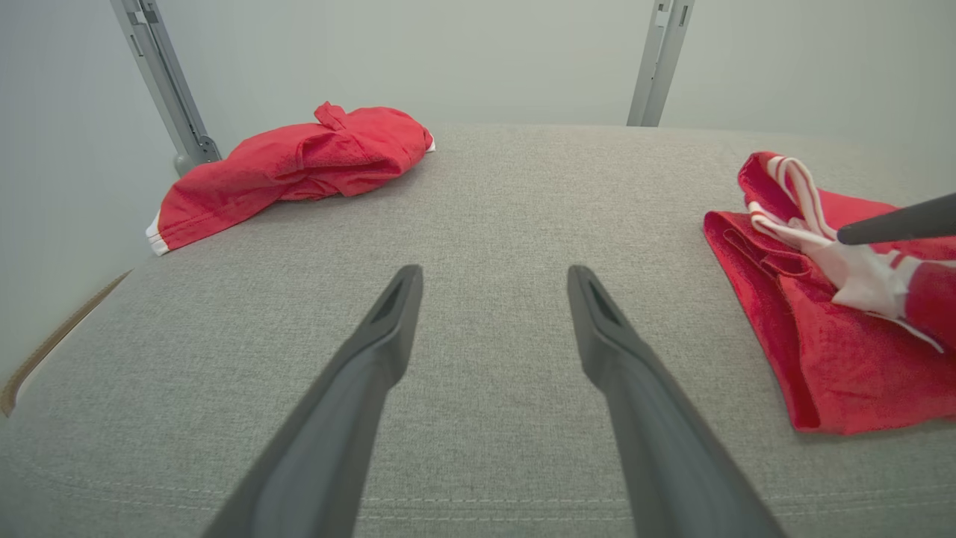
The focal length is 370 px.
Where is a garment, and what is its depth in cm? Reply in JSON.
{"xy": [310, 161], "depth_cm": 28.8}
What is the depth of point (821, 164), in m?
0.401
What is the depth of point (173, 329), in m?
0.231
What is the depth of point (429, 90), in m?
0.783
